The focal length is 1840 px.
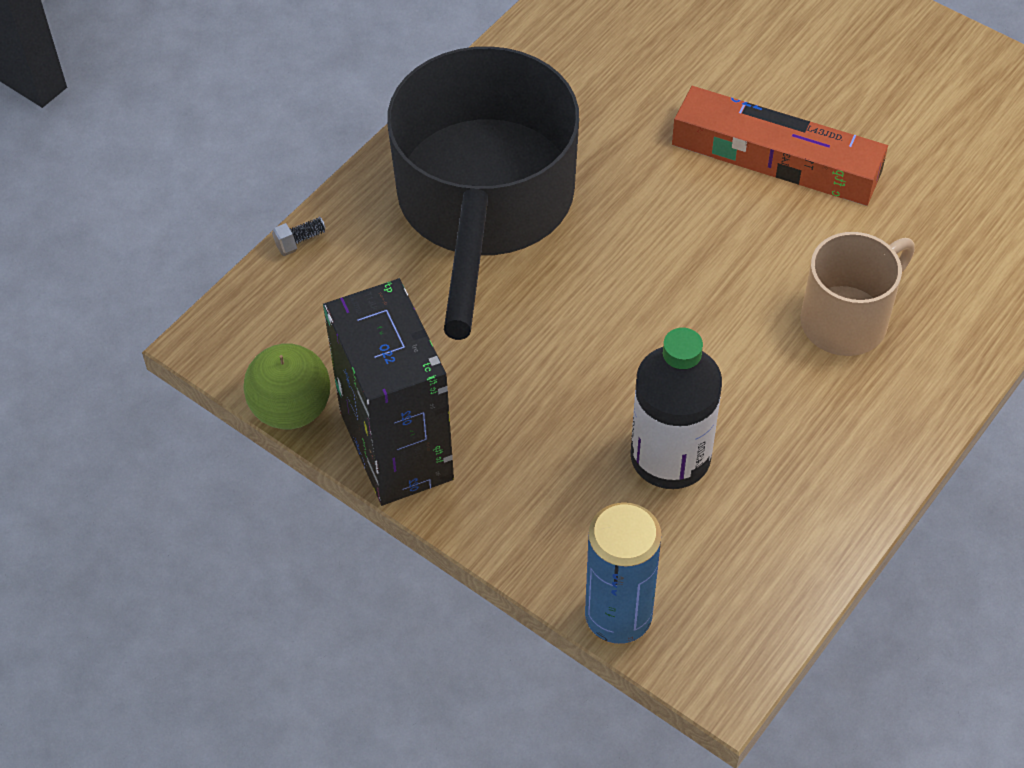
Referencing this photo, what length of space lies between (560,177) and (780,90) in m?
0.280

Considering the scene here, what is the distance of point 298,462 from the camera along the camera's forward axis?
1545 mm

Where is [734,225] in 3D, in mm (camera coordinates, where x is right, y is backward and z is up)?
(202, -1673, 144)

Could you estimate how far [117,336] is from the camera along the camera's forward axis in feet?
8.924

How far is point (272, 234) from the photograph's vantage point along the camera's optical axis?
1.658 meters

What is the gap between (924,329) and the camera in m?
1.604

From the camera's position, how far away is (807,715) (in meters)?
2.365

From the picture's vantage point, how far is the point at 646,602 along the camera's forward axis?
4.560 ft

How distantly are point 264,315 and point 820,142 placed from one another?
528mm

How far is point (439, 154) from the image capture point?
1.720 meters

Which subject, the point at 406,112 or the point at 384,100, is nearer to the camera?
the point at 406,112

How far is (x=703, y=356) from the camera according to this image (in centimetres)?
142.7

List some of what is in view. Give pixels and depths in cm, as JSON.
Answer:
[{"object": "box", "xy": [390, 390], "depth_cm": 138.6}, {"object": "bolt", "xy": [296, 234], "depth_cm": 165.0}]

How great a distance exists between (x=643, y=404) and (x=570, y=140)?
0.288 meters

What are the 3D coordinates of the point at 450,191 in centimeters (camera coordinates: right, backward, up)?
(-5.3, -158.7, 16.6)

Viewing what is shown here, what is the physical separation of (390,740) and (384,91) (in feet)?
3.717

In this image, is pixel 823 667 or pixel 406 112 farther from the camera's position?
pixel 823 667

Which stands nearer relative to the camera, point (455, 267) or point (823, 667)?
point (455, 267)
